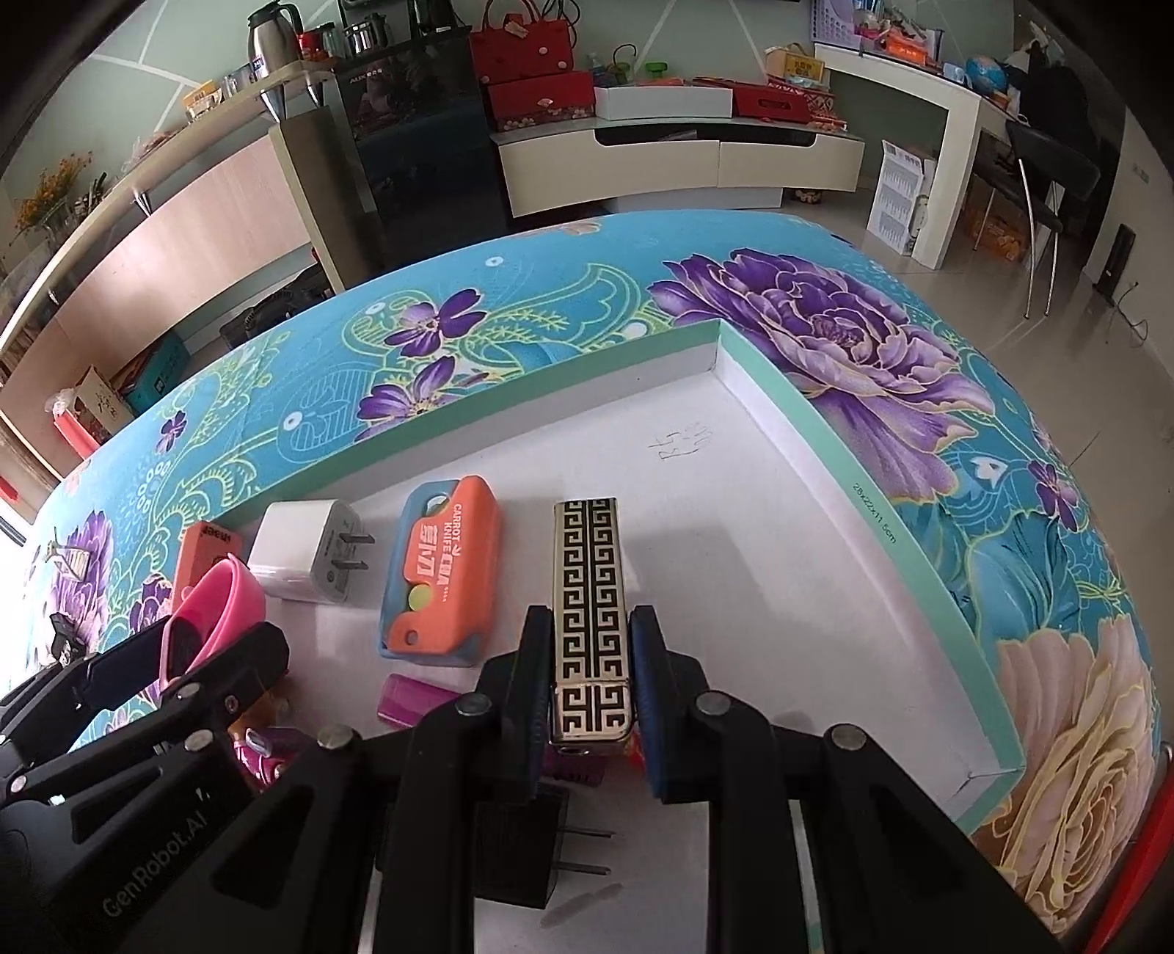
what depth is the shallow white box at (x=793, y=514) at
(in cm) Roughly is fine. It's about 17 centimeters away.
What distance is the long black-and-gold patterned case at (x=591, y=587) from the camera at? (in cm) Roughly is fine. It's 12 centimeters away.
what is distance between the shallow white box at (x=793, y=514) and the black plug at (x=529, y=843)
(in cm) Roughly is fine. Looks like 15 centimeters.
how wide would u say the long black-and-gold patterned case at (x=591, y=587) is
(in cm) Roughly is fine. Around 2 centimeters, I'd say.
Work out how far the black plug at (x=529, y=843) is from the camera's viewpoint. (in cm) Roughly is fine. Looks like 9 centimeters.
